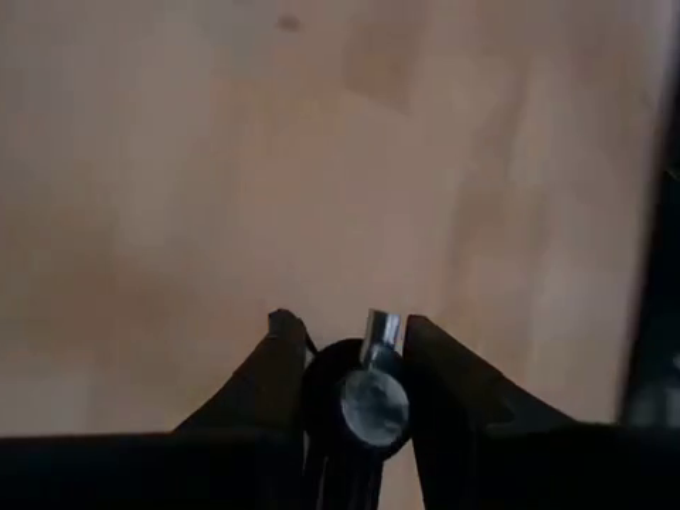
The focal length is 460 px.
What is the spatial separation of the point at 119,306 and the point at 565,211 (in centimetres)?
29.9

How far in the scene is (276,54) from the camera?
0.685 feet

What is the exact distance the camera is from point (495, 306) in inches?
12.00

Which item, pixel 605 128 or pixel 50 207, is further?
pixel 605 128

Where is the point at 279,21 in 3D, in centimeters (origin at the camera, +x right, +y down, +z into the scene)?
(-2.8, -10.7, 20.8)

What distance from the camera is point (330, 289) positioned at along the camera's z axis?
0.235 metres

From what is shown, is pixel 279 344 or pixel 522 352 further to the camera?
pixel 522 352

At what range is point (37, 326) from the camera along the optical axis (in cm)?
16.4

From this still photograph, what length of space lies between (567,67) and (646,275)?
0.196 m

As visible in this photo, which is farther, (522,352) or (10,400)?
(522,352)

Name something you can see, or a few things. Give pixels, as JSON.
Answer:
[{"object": "C-clamp", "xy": [367, 404]}]

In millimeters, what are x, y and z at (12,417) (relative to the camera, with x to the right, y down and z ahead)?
(-124, 61, 161)

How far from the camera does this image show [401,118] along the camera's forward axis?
25.1cm

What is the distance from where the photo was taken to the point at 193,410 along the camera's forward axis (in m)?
0.200

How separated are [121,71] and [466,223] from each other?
204 mm

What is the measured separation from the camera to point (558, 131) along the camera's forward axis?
32.5cm

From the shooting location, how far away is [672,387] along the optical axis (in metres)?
0.409

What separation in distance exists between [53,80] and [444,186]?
201 millimetres
